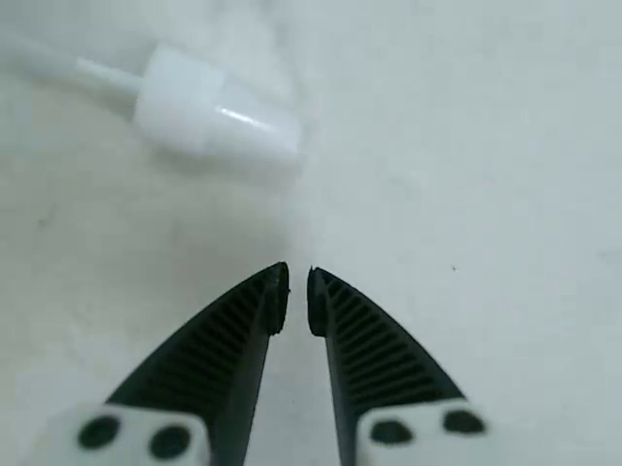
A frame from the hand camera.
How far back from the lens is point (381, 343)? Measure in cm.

10.2 centimetres

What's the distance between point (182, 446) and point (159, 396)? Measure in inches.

0.7 inches

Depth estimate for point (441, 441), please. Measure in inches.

2.8 inches

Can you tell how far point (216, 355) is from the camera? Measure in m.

0.098 metres

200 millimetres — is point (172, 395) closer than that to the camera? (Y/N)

Y

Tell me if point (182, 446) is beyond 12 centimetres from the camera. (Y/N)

N

